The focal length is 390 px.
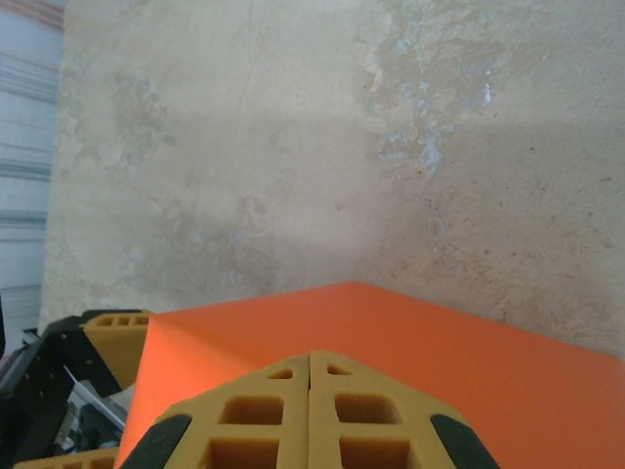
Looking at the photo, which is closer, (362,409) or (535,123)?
(362,409)

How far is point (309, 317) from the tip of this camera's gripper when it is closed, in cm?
6.9

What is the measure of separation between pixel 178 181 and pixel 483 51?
279mm

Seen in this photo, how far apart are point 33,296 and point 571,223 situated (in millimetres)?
704

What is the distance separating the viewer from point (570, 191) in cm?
18.8

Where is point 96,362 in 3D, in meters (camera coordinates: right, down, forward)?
(-0.148, 0.090, 0.264)

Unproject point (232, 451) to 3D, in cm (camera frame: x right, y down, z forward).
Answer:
(-1.2, 3.5, 6.0)

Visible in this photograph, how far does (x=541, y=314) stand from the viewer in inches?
7.69

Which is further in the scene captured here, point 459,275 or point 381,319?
point 459,275

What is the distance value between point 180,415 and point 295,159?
0.787 feet

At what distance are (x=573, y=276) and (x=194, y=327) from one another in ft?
0.586

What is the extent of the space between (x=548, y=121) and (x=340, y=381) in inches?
7.33

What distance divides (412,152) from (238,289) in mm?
179

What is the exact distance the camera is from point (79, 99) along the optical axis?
0.492m

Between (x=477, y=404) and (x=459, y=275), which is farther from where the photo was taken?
(x=459, y=275)

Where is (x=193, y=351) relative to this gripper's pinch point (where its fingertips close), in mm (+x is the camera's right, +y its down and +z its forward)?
(-38, 4, 29)

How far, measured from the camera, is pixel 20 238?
0.569 meters

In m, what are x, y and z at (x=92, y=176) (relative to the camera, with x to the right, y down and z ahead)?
(-0.268, -0.069, 0.470)

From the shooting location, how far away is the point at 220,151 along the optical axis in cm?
33.6

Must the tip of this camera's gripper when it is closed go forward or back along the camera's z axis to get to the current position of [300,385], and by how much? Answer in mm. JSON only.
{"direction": "back", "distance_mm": 19}

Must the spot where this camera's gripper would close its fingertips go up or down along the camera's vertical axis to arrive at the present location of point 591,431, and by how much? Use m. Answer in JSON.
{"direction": "down", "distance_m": 0.024}

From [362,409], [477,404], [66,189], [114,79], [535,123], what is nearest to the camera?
[362,409]

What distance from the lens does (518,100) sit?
0.663 feet

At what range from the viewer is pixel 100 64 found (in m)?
0.462

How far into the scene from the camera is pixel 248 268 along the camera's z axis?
31.5 cm

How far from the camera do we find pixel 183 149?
1.201 feet

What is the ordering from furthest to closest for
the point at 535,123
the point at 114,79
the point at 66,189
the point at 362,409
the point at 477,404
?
the point at 66,189
the point at 114,79
the point at 535,123
the point at 477,404
the point at 362,409
